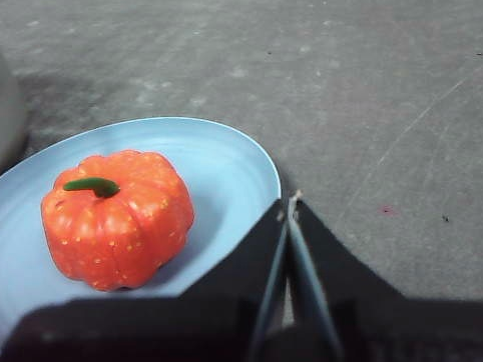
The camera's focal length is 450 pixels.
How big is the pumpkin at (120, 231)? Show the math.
Real span ≈ 7.8 cm
Edges: (108, 155), (130, 288)
Span in the image = √((130 − 108)² + (288 − 155)²) = 135 px
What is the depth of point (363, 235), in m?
0.279
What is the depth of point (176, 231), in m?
0.250
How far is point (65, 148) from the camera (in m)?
0.341
